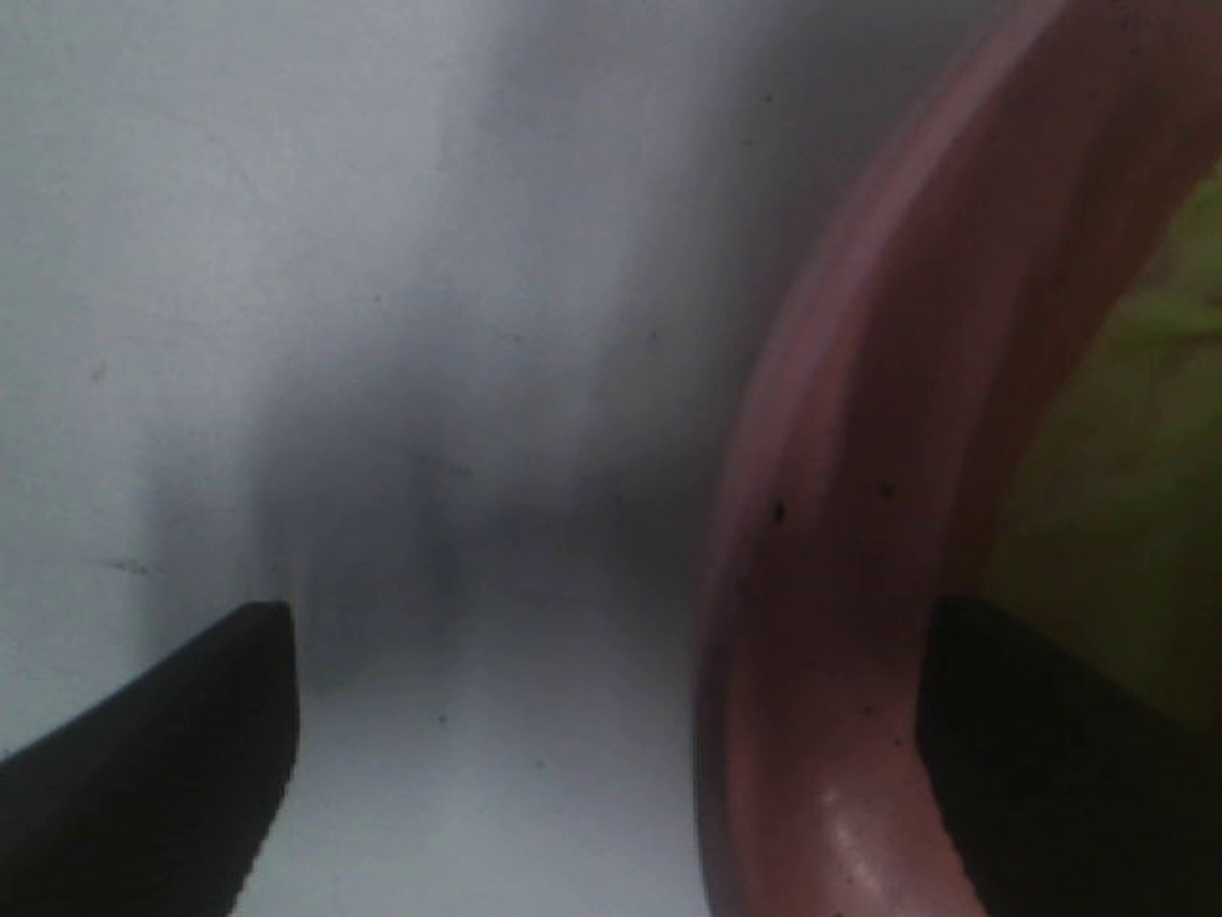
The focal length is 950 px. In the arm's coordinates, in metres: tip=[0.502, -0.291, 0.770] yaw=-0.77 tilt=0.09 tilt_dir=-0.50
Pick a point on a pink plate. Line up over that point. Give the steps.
Pink plate: pixel (841, 480)
Spot straight below the gripper: (601, 613)
Error right in the image ≈ 0.029 m
Error up in the image ≈ 0.023 m
Image right, in the arm's axes = (cos(yaw), sin(yaw)) = (cos(-0.77), sin(-0.77)) = (0.718, -0.696)
Image up, in the arm's axes = (-sin(yaw), cos(yaw)) = (0.696, 0.718)
Move = error right × image right + error up × image up = 0.029 × (0.718, -0.696) + 0.023 × (0.696, 0.718) = (0.037, -0.004) m
Target = tip + move = (0.502, -0.291) + (0.037, -0.004) = (0.539, -0.295) m
Length of the move = √(0.037² + (-0.004)²) = 0.037 m
Lined up already (within 0.02 m)? 0.037 ≥ 0.02, so no
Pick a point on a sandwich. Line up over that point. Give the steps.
Sandwich: pixel (1146, 440)
Spot straight below the gripper: (601, 613)
Error right in the image ≈ 0.063 m
Error up in the image ≈ 0.030 m
Image right, in the arm's axes = (cos(yaw), sin(yaw)) = (cos(-0.77), sin(-0.77)) = (0.718, -0.696)
Image up, in the arm's axes = (-sin(yaw), cos(yaw)) = (0.696, 0.718)
Move = error right × image right + error up × image up = 0.063 × (0.718, -0.696) + 0.030 × (0.696, 0.718) = (0.066, -0.022) m
Target = tip + move = (0.502, -0.291) + (0.066, -0.022) = (0.568, -0.313) m
Length of the move = √(0.066² + (-0.022)²) = 0.070 m
Lined up already (within 0.02 m)? 0.070 ≥ 0.02, so no
